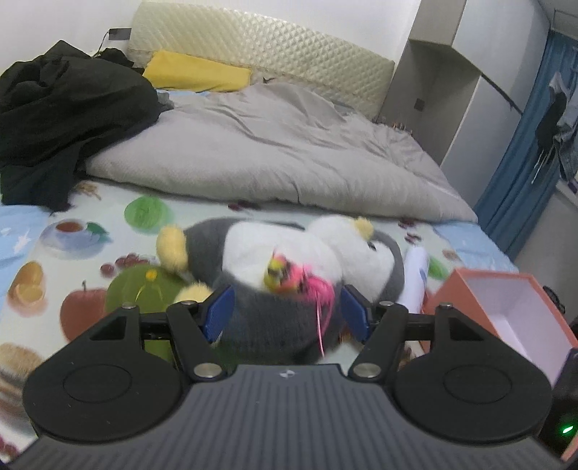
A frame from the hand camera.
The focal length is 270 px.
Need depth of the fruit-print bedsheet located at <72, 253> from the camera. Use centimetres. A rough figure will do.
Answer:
29cm
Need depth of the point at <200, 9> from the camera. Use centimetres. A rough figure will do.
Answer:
120cm
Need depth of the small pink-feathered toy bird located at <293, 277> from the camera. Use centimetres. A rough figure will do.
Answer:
23cm
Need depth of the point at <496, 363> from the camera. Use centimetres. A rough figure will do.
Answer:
5cm
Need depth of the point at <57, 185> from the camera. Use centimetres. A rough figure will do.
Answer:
32cm
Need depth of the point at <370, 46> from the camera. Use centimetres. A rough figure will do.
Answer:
159cm
